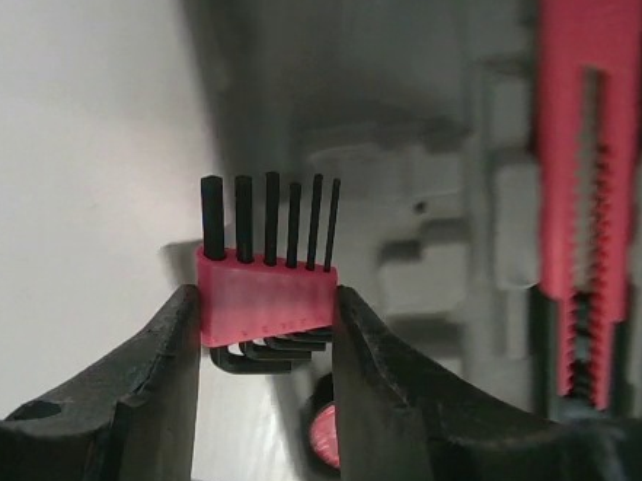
### Length of the straight line joining the comb-like red plastic holder at (264, 293) and the grey plastic tool case at (387, 72) (centimeters)?
roughly 7.2cm

### Distance, the spot at (516, 286) to the small round red disc at (322, 439) (centimeters)?
roughly 9.1cm

### Is the distance from the camera to the small round red disc at (322, 439) greater than the distance to the grey plastic tool case at (387, 72)? (yes/no)
yes

### How far away does the comb-like red plastic holder at (264, 293) sit from the point where this was shot (centimeters)?
roughly 14.2cm

### Is the spot at (516, 286) in excess of 32cm from the lens? (yes/no)
no

